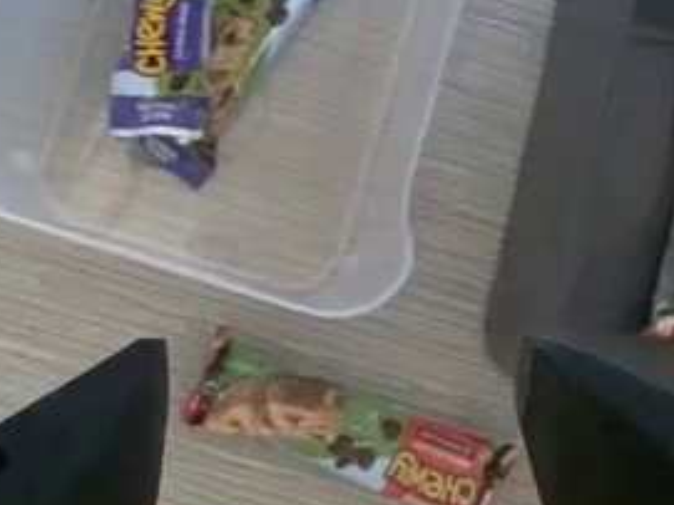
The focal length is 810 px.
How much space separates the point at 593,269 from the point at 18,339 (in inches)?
8.65

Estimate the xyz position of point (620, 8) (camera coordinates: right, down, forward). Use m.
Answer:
(0.088, -0.076, 0.261)

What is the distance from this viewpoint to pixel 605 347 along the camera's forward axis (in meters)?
0.322

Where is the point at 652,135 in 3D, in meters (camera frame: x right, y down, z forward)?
(0.125, -0.047, 0.335)

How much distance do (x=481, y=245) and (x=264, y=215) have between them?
85 mm

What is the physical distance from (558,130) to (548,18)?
6.9 centimetres

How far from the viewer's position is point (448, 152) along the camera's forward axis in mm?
322

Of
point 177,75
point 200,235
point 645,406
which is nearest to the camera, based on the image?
point 645,406

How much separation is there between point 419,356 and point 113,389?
23.1 cm

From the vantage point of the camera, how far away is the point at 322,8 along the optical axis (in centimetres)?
31.9

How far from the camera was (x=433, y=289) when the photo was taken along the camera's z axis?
0.314 m

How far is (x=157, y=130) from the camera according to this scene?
269 millimetres

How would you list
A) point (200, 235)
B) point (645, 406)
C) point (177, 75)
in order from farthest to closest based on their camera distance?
point (200, 235), point (177, 75), point (645, 406)

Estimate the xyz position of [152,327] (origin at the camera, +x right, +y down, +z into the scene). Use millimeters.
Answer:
(-68, 28, 293)

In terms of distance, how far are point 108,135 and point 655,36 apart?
8.81 inches

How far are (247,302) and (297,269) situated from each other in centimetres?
2.2

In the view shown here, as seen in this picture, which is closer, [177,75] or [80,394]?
[80,394]

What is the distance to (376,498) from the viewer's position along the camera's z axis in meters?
0.301

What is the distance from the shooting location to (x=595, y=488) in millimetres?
88

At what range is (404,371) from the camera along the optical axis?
308mm

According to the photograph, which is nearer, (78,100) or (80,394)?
(80,394)

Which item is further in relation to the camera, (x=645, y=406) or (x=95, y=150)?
(x=95, y=150)

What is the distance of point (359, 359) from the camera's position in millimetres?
306
